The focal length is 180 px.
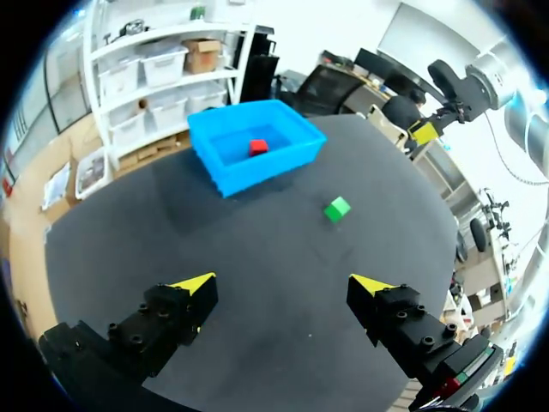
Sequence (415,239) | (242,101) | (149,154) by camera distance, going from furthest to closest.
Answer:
(242,101) → (149,154) → (415,239)

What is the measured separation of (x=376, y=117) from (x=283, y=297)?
176.9 centimetres

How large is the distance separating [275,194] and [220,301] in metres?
0.197

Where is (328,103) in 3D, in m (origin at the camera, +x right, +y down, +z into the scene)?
(0.358, -0.818, 1.187)

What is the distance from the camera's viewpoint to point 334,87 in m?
1.036

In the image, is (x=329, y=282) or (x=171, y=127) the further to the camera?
(x=171, y=127)

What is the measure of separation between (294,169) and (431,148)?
2652 mm

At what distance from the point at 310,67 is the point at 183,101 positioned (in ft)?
5.799

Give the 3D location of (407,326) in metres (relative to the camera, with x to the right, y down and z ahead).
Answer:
(0.043, 0.040, 0.042)

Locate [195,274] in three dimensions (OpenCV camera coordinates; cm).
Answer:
(-11.6, 8.5, 21.0)

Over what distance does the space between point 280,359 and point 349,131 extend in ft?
2.111

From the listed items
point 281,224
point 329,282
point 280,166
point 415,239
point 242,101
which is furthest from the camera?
point 242,101

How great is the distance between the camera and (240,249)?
0.248m

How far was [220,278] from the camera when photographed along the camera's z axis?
0.715 ft

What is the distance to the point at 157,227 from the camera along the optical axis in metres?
0.224

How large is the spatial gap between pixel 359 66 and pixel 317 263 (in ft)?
10.437

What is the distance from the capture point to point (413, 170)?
58.1 centimetres

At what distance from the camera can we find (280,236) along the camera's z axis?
0.276 meters

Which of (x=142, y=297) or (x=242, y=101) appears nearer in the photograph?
(x=142, y=297)

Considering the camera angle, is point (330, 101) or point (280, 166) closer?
point (280, 166)

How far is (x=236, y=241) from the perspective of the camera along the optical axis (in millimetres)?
252

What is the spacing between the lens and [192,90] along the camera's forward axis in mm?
1114

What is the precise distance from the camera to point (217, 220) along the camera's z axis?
0.856 ft
